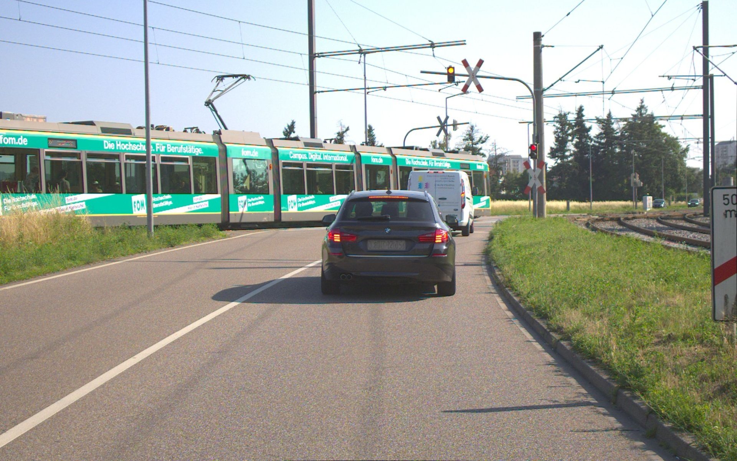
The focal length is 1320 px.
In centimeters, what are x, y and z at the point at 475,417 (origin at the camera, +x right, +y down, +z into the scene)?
(74, 128, 883)

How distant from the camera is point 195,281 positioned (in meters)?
20.4

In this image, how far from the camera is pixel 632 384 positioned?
9.28 metres

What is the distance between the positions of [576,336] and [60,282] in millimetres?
9998

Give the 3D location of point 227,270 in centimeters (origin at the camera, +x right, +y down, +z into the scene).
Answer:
(-243, 77, 2317)

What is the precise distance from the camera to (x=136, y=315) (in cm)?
1534

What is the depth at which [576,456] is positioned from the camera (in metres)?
7.58

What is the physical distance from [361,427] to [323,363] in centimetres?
289

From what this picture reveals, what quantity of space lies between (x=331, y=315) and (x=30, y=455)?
26.4 ft

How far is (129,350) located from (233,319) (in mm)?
2778

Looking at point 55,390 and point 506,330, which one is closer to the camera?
point 55,390

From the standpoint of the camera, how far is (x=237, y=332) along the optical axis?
13.6m

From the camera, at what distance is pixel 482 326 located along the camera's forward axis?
47.0 feet

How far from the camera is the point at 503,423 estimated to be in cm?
847

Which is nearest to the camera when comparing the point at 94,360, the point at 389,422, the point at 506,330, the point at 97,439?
the point at 97,439

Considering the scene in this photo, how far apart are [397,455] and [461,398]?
88.4 inches

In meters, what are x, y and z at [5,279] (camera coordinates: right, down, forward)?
(-5.49, 0.80, 20.02)

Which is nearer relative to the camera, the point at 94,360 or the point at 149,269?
the point at 94,360

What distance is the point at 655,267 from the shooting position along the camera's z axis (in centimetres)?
1657

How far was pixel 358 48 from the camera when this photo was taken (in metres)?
57.5

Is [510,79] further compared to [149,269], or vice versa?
[510,79]

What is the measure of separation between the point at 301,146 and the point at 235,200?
5.10 m

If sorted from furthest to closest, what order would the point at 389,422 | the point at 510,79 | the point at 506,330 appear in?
the point at 510,79, the point at 506,330, the point at 389,422
